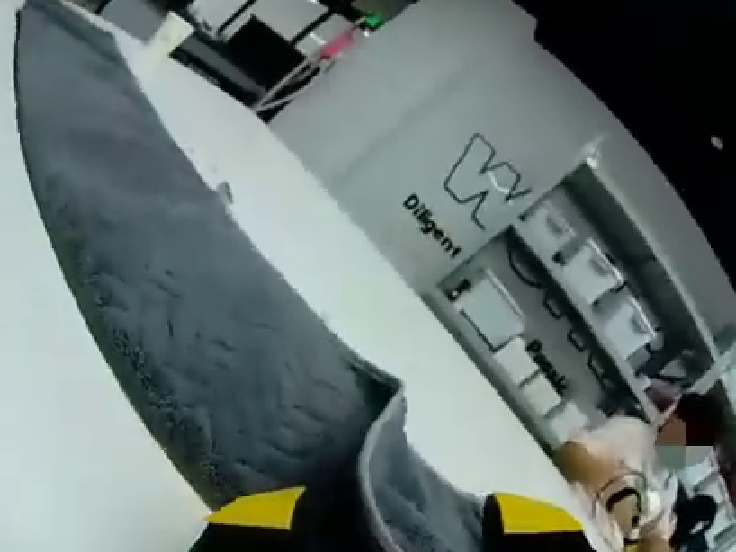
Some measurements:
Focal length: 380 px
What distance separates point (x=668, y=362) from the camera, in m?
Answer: The depth is 2.126 metres.
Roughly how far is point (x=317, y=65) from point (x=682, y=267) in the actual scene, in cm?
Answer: About 299.4 centimetres.
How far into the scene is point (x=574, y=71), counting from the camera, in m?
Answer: That's 2.273 metres.
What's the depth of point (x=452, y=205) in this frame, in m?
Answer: Its depth is about 2.532 metres.
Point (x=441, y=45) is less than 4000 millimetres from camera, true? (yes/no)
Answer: Yes.
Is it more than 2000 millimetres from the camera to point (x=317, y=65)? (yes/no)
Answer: Yes.
